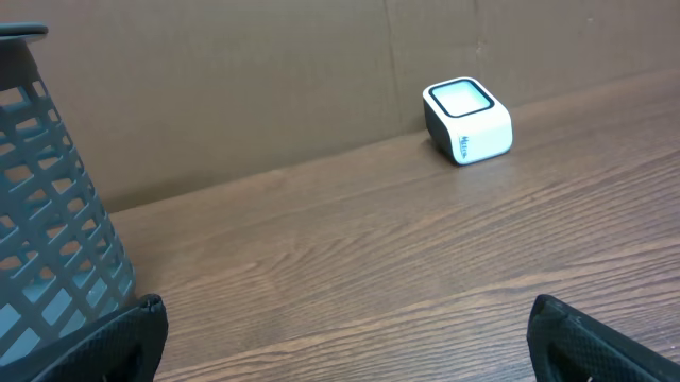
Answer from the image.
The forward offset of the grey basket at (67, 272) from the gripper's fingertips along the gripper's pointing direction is 13.3 centimetres.
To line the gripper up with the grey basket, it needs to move 20.6 centimetres left.
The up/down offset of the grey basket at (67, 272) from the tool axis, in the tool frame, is 9.5 centimetres down.
